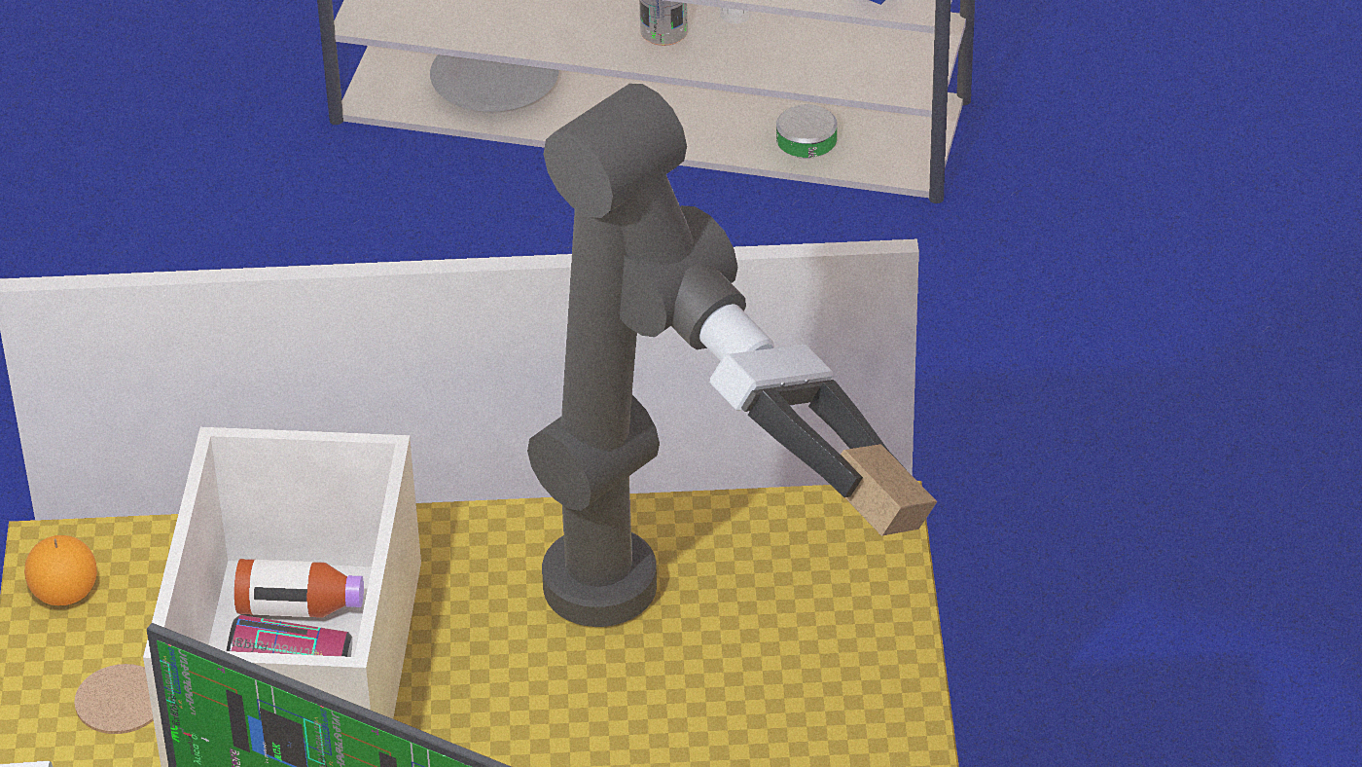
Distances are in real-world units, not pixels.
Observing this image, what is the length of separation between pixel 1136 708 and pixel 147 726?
56.94 inches

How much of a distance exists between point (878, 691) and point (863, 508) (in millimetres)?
396

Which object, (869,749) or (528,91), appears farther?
(528,91)

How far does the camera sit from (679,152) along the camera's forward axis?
330.9cm

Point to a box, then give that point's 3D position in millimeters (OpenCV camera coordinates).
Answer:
[887,492], at (174, 92, 3250)

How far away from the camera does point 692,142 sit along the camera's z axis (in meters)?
5.383

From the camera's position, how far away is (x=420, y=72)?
5.511 metres

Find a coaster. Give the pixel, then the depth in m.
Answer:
(115, 700), 3.618 m

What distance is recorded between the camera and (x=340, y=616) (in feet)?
12.121

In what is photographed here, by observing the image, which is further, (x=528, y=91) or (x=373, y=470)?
(x=528, y=91)

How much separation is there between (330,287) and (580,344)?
479 mm

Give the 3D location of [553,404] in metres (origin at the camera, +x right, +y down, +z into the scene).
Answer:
(-0.132, 0.022, 3.972)

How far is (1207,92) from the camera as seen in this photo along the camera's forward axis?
5.463m

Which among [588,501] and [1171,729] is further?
[1171,729]

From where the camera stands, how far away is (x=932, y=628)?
3673 mm

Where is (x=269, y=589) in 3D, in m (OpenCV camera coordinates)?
(-0.391, 0.196, 3.661)

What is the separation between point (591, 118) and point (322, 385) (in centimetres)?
75.7

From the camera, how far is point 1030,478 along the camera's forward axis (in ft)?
16.049

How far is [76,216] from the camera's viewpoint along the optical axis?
5.308 metres
